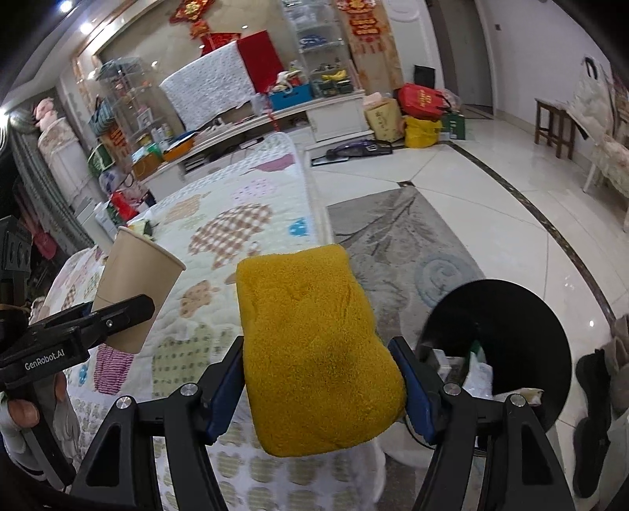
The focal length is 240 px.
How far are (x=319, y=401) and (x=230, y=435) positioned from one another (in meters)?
0.097

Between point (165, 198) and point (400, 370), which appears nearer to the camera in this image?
point (400, 370)

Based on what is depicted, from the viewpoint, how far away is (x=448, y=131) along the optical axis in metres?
1.454

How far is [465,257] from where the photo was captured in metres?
0.772

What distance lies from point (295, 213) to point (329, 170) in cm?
140.4

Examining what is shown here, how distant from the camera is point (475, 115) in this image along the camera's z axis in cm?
197.7

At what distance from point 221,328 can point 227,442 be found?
10.0 cm

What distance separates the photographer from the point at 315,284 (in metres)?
0.116

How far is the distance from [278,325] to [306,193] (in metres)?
0.258

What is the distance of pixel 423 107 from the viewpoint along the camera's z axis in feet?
4.007

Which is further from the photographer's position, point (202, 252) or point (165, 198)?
point (165, 198)

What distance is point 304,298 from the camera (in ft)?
0.364

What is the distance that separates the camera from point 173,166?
61.56 inches

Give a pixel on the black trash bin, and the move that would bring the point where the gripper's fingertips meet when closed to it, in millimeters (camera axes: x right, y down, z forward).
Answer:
(507,334), offset (266, 40, 127)

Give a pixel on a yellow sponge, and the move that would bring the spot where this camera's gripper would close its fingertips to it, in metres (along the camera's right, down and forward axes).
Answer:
(315, 350), offset (-0.002, -0.008, -0.035)

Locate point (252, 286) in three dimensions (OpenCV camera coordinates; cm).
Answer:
(-3.2, 0.3, 11.7)

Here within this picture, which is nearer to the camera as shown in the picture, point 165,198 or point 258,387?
point 258,387

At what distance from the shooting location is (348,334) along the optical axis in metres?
0.099

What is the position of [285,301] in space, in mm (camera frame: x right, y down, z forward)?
(-14, 10, 111)
